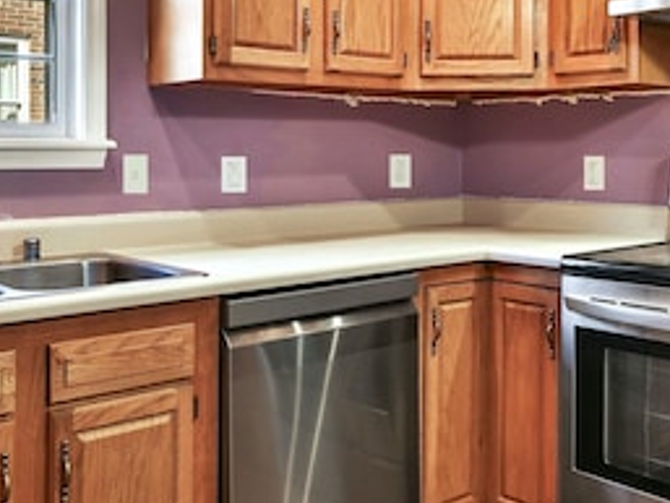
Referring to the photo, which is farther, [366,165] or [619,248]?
[366,165]

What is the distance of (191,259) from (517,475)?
44.6 inches

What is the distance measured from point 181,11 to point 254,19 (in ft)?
0.69

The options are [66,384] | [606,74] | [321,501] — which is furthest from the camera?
[606,74]

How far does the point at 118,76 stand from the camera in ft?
8.43

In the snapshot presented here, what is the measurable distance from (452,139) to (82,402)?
212cm

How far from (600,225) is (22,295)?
206 centimetres

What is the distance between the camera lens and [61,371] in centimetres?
180

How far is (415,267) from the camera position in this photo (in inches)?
94.5

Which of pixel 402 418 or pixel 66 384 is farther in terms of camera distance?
pixel 402 418

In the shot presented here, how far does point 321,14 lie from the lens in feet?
8.69

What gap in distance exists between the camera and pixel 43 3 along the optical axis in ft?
8.21

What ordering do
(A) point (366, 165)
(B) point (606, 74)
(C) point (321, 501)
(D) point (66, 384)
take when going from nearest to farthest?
(D) point (66, 384), (C) point (321, 501), (B) point (606, 74), (A) point (366, 165)

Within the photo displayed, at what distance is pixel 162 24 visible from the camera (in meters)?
2.56

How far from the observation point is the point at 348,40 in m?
2.72

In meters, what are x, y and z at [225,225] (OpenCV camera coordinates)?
(-0.35, -0.09, 2.81)

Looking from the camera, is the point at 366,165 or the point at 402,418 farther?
the point at 366,165

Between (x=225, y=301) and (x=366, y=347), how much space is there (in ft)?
1.45

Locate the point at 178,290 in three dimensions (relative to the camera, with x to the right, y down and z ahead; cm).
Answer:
(-34, 8, 194)

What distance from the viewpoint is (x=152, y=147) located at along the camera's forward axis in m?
2.66

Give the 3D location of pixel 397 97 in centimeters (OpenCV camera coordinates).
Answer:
(23, -57, 320)

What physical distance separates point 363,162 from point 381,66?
480mm

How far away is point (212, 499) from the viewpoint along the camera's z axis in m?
2.08
